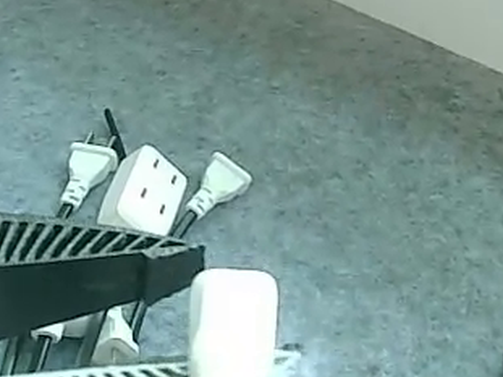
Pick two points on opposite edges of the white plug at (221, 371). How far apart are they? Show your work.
True span: about 1.3 cm
Endpoints: (190, 370), (271, 373)
Span in the image = sqrt((271 - 190)^2 + (373 - 370)^2) = 81 px
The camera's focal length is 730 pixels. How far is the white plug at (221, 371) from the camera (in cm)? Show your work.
Distance = focal length * true span / span in the image = 730 * 1.3 / 81 = 11.7 cm
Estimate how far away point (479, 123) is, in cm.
42.1
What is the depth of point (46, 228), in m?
0.166
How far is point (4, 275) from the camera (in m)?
0.151
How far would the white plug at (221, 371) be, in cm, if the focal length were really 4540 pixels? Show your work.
Distance = focal length * true span / span in the image = 4540 * 1.3 / 81 = 72.9 cm
